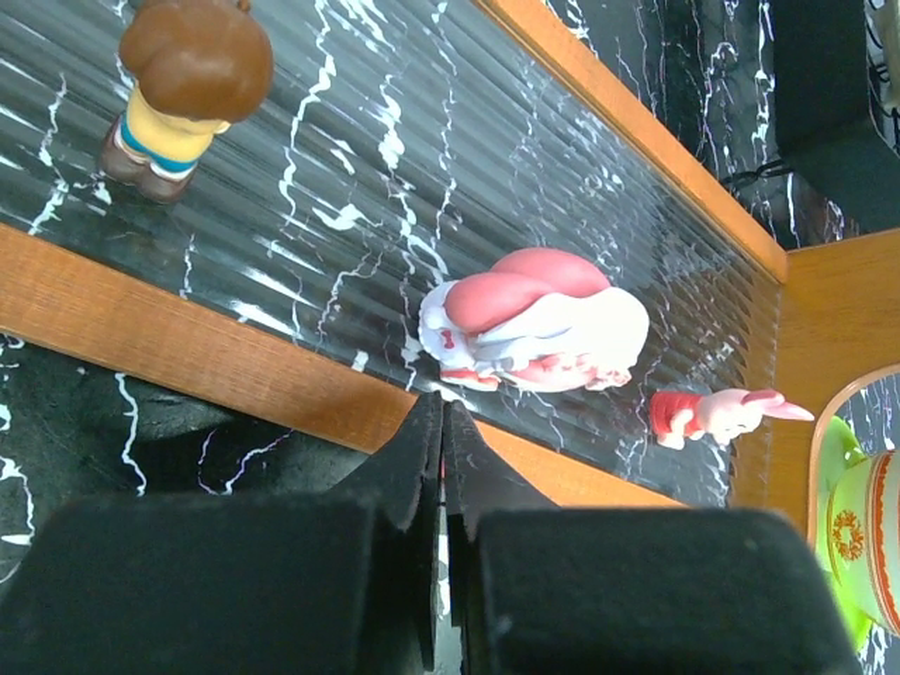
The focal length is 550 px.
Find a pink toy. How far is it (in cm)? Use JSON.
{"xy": [542, 324], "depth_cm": 12.4}
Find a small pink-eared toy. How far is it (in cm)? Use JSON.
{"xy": [726, 414], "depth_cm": 20.6}
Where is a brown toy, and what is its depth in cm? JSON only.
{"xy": [198, 55], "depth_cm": 8.8}
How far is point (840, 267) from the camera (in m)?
0.301
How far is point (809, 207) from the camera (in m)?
0.422
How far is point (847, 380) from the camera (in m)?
0.278
